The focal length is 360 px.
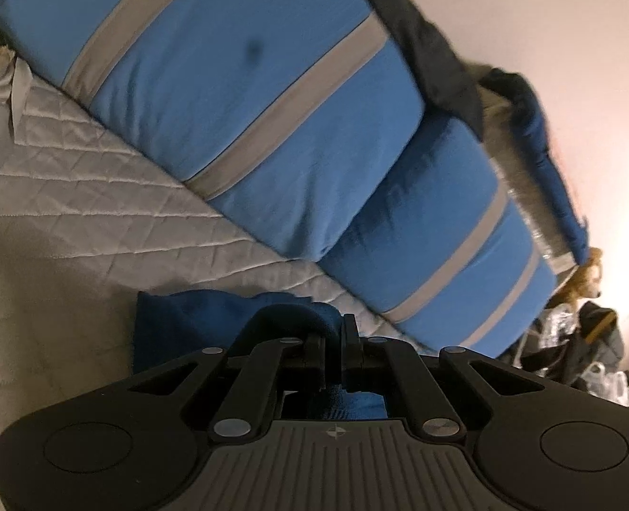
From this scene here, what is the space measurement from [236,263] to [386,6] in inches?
14.01

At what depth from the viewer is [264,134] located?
34.8 centimetres

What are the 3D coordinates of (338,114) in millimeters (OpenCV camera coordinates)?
(26, -158, 369)

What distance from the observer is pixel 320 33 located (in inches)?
12.28

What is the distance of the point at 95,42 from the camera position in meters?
0.23

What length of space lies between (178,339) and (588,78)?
1005mm

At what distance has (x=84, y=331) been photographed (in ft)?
0.68

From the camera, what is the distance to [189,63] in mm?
279

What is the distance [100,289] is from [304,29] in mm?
305

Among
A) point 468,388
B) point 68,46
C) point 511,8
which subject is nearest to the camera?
point 468,388

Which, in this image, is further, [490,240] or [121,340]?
[490,240]

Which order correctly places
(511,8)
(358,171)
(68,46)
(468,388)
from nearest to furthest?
(468,388)
(68,46)
(358,171)
(511,8)

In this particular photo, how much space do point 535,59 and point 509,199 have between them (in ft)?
1.29

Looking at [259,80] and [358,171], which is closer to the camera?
[259,80]

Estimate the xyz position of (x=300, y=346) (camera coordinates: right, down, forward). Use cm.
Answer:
(-0.4, 2.7, 10.3)

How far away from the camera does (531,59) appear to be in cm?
59.4

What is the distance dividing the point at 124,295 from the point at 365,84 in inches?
13.06

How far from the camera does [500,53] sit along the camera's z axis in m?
0.60

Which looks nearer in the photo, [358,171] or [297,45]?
[297,45]

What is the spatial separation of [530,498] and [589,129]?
1.03m

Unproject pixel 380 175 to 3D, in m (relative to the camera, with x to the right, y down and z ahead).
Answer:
(0.086, -0.106, 0.449)

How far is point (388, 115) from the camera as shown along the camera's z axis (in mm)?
405

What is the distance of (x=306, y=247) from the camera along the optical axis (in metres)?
0.45
